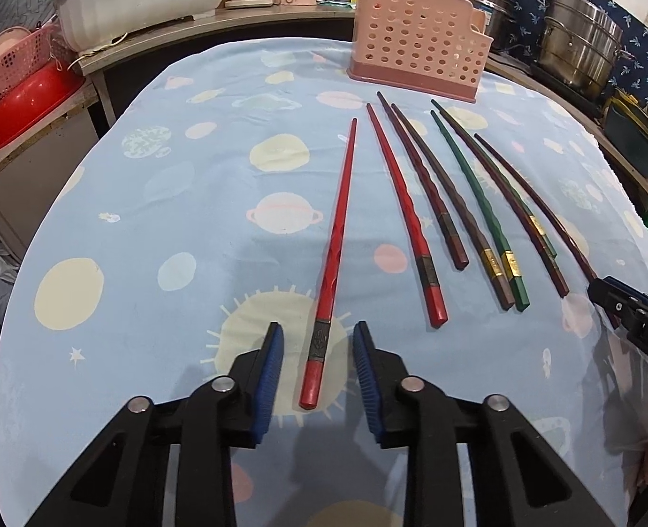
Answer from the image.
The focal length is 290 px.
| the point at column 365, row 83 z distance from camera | 12 inches. |
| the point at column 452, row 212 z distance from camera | 7 inches. |
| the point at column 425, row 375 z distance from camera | 5 inches. |
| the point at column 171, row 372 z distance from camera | 4 inches. |
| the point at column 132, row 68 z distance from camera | 14 inches. |
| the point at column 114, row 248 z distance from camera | 6 inches. |
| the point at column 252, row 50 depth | 13 inches. |
